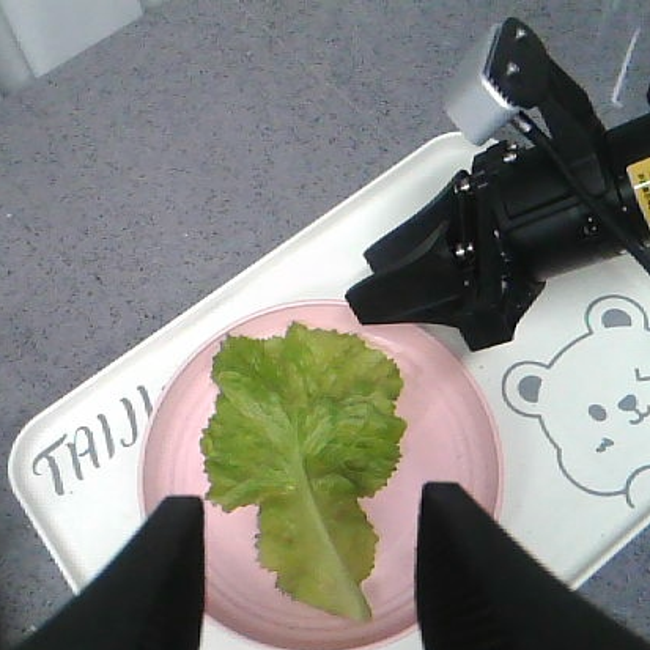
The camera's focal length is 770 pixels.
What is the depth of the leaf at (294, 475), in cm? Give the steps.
Actual span ≈ 14.0 cm
Opposite edges: (276, 574), (321, 329)
Span in pixels = √((321 − 276)² + (574 − 329)²) = 249 px
Distance from the camera = focal length × actual span / span in pixels = 770 × 14.0 / 249 = 43.3 cm
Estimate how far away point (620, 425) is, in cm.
41.6
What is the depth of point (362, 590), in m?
0.392
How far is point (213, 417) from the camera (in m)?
0.432
